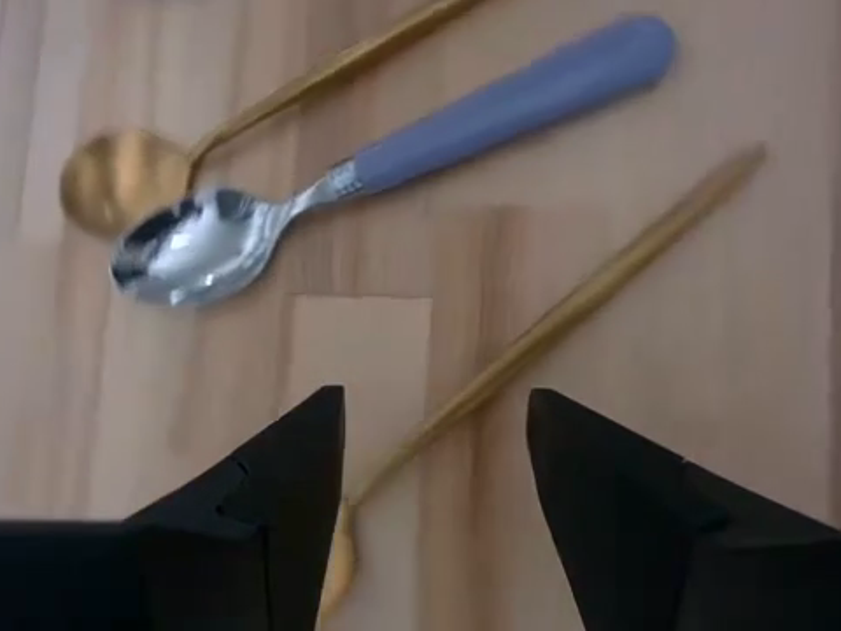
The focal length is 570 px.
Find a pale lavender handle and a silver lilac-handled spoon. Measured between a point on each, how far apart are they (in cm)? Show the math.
Pale lavender handle: at (610, 63), depth ≈ 14.4 cm
Silver lilac-handled spoon: at (193, 253), depth ≈ 16.3 cm
Difference in the image plane ≈ 12.2 cm
Depth difference = 16.3 − 14.4 = 1.9 cm
Distance = √(difference in the image plane² + depth difference²) = √(12.2² + 1.9²) = 12.3 cm
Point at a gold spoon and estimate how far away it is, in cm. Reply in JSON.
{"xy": [128, 174], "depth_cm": 17.7}
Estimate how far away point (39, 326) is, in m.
0.20
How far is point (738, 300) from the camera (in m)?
0.14
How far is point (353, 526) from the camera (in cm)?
15.7
